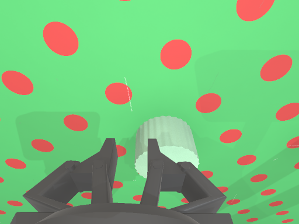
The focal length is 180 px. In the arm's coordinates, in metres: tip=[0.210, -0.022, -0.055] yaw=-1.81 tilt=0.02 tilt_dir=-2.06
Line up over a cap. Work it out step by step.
Cap: at (168, 140)
Where the gripper would land: (134, 112)
Error right in the picture ≈ 0.025 m
Error up in the picture ≈ -0.005 m
Picture right, in the arm's axes = (cos(yaw), sin(yaw)) = (cos(-1.81), sin(-1.81)) = (-0.237, -0.972)
Picture up, in the arm's axes = (-sin(yaw), cos(yaw)) = (0.972, -0.237)
Move = error right × picture right + error up × picture up = 0.025 × (-0.237, -0.972) + (-0.005) × (0.972, -0.237) = (-0.011, -0.023) m
New position = tip + move = (0.210, -0.022) + (-0.011, -0.023) = (0.199, -0.045) m
Distance to move = √((-0.011)² + (-0.023)²) = 0.025 m
Lined up before moving (within 0.02 m)? 0.025 ≥ 0.02, so no
